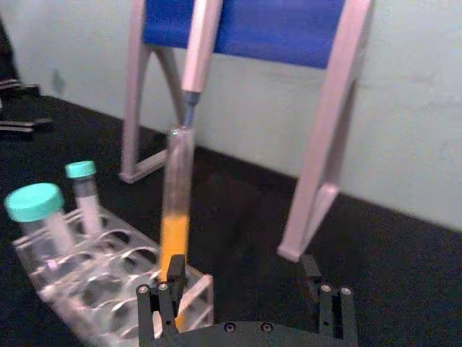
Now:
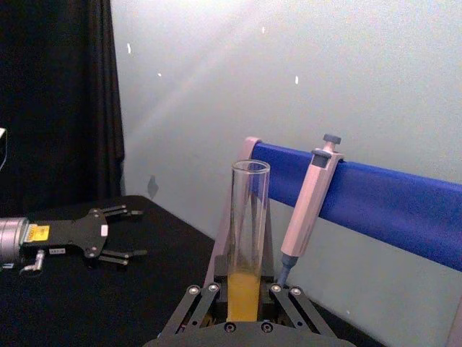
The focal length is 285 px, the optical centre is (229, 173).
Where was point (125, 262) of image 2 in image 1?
[27, 130]
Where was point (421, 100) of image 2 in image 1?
out of view
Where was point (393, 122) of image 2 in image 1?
out of view
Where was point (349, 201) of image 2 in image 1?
[240, 28]
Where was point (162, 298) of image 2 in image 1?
hidden
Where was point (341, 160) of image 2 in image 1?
out of view
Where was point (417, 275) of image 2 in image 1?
[309, 109]
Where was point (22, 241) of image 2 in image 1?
out of view
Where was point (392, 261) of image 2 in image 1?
[290, 101]
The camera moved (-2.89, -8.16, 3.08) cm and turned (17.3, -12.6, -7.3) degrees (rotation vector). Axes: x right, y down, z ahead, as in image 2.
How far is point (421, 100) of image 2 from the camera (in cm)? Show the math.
In image 1: out of view, so can't triangulate
Depth by eye ≈ 33.7 cm
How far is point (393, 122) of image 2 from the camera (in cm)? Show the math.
In image 1: out of view, so can't triangulate
Depth by eye ≈ 36.1 cm
